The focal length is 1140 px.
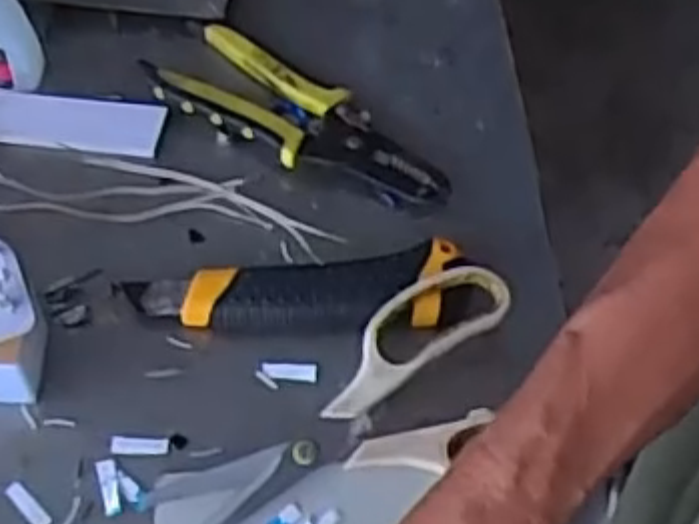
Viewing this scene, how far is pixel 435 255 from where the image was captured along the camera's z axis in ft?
1.808

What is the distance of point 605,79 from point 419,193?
104.4 centimetres

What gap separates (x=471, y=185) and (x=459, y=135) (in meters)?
0.034

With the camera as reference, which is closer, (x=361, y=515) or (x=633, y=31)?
(x=361, y=515)

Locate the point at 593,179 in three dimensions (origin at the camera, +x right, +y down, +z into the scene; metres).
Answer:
(0.327, -0.111, 1.512)

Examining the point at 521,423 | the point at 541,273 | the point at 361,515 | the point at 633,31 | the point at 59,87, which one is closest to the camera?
the point at 521,423

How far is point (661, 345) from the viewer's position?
360 millimetres

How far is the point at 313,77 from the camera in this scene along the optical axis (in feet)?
1.988

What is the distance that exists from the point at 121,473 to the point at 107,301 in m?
0.085

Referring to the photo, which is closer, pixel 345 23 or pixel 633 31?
pixel 345 23

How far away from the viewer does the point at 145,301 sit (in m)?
0.543

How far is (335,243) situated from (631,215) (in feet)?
3.200

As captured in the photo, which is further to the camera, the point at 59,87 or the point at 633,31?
the point at 633,31

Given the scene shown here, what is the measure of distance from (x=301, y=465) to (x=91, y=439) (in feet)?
0.319

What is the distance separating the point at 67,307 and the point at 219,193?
9.3cm

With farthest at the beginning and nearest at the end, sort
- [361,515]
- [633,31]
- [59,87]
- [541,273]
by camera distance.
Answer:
[633,31]
[59,87]
[541,273]
[361,515]

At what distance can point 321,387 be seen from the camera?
1.757 feet

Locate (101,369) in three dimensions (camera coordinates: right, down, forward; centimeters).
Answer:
(-11.6, 5.0, 53.7)

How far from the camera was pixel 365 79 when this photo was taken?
614 millimetres

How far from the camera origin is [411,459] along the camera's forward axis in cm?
50.2

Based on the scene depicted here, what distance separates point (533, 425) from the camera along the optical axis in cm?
34.7

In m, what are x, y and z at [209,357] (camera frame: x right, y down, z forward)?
(-0.066, 0.045, 0.541)

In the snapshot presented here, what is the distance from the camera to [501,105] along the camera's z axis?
62.2cm
